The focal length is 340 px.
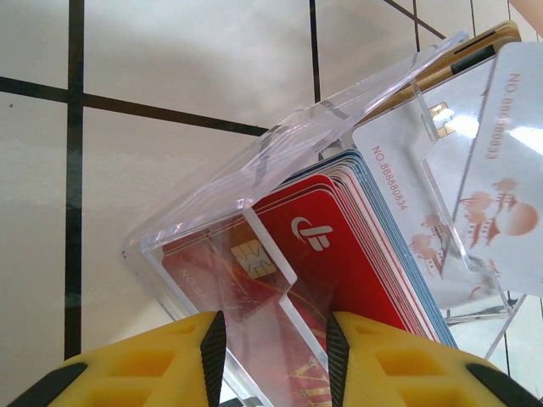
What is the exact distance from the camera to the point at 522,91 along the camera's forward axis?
0.323 feet

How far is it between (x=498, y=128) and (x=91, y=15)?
5.12 inches

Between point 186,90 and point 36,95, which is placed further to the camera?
point 186,90

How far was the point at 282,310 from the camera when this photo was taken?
8.6cm

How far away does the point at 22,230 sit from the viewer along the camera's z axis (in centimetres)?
8.5

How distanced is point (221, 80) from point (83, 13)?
0.156 ft

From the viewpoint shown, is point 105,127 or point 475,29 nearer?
point 105,127

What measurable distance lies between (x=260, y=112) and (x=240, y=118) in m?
0.011

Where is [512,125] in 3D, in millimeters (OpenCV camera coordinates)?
(75, -25, 103)

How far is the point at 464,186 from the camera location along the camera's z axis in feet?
0.363

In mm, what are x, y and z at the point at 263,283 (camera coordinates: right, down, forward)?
(-2, 19, 83)

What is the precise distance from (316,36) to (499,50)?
8.5 cm

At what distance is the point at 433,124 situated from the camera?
0.106 metres

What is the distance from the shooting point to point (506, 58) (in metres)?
0.098

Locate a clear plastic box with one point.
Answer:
(254,170)

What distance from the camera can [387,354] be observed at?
69 millimetres

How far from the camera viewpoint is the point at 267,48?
0.142 metres

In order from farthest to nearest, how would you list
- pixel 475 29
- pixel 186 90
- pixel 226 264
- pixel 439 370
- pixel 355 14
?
1. pixel 475 29
2. pixel 355 14
3. pixel 186 90
4. pixel 226 264
5. pixel 439 370
